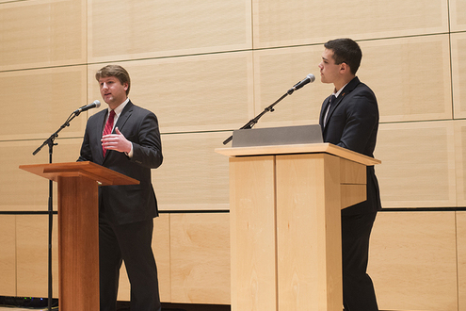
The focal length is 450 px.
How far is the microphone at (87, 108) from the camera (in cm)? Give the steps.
Edge pixels: (75, 114), (100, 102)
Real size parallel to the image plane ≈ 16.9 cm
Size in pixels = √((100 − 75)² + (114 − 102)²) = 28 px
Distance = focal length × real size / size in pixels = 450 × 16.9 / 28 = 271.6 cm
